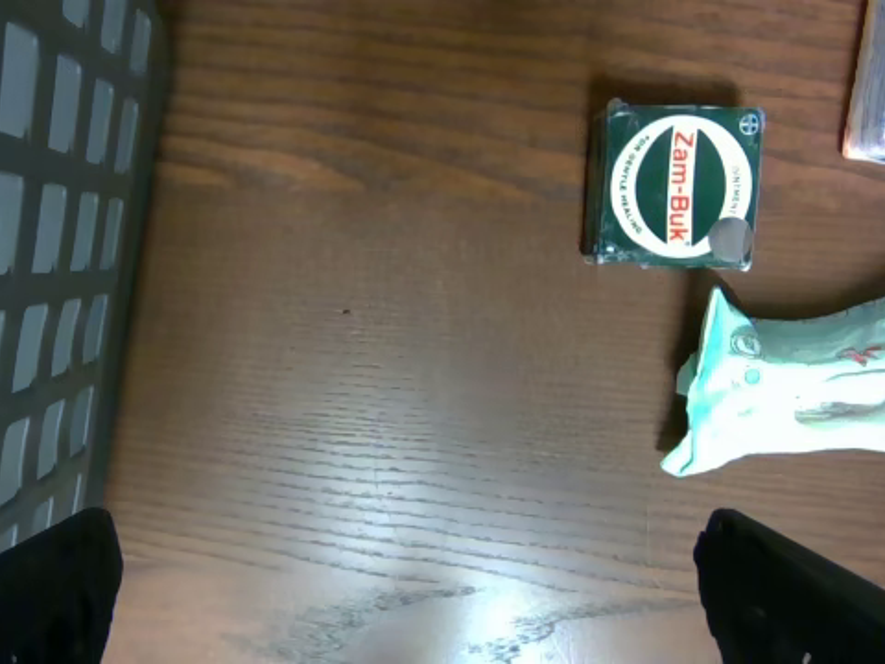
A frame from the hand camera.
Operator: right shift needed to reach the soft wipes pack at (826, 375)?
[A] No
[B] Yes
Robot: B
Operator: Give the vertical distance between the gripper's pointing direction and the Zam-Buk box at (673, 183) in the hand-mounted camera view.
[A] 0.9 in up
[B] 0.9 in down
Robot: A
Operator: What side-to-side motion aligns the claw with the Zam-Buk box at (673, 183)?
[A] 4.2 in right
[B] 4.2 in left
Robot: A
Operator: How far in the gripper's pointing direction does the Zam-Buk box at (673, 183) lie beyond the fingertips?
[A] 6.5 in
[B] 4.1 in
[C] 2.6 in
Robot: A
